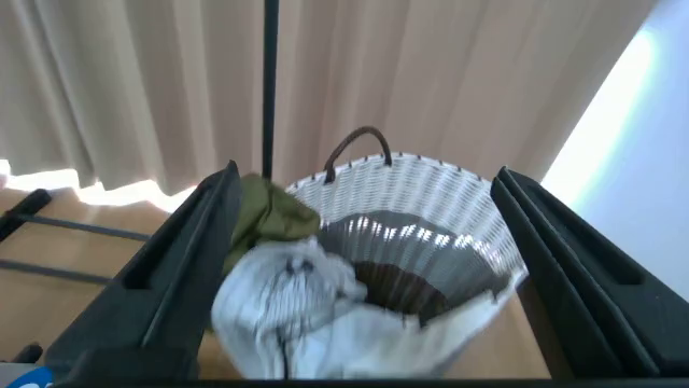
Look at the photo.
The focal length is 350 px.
The image puts the point at [486, 18] at a depth of 805 mm.
The image puts the point at [643, 216] at a depth of 689 mm.
The image puts the point at [292, 233] at a depth of 487 mm.
The image puts the point at [449, 136] at a depth of 1024 mm.
The image puts the point at [142, 105] at a depth of 926 mm.
